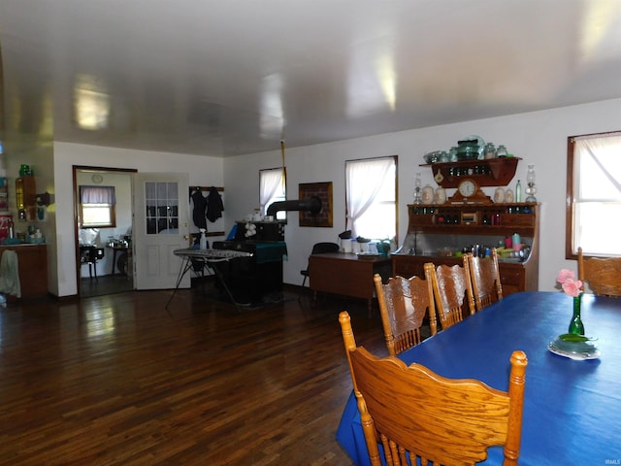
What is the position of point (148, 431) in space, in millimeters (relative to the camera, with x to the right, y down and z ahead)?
(-996, 1223, 2586)

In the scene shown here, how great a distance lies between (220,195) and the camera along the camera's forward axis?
27.4 feet

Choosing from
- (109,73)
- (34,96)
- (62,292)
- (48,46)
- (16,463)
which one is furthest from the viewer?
(62,292)

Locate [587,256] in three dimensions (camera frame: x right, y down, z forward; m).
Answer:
(2.83, 0.24, 4.28)

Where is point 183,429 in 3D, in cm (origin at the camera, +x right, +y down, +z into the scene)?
(-79, 122, 261)

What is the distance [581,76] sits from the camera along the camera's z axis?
11.0ft

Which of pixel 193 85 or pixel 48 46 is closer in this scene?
pixel 48 46

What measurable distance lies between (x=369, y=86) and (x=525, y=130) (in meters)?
2.14

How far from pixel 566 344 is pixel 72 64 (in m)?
3.46

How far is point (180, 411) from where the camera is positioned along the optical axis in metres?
2.85

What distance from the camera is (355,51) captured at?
111 inches

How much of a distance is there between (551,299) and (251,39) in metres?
2.49

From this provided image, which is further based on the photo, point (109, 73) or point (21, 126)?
point (21, 126)

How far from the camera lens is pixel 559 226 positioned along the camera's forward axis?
4.46m

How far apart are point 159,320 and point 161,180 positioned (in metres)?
2.88

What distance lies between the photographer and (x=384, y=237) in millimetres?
5984

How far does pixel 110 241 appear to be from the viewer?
338 inches

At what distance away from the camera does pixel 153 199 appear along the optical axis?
281 inches

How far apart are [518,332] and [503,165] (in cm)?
314

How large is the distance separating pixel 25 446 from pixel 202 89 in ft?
9.38

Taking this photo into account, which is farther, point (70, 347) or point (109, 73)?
point (70, 347)

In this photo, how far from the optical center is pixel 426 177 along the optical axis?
17.8 feet

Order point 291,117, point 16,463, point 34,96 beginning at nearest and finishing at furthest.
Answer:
point 16,463 < point 34,96 < point 291,117
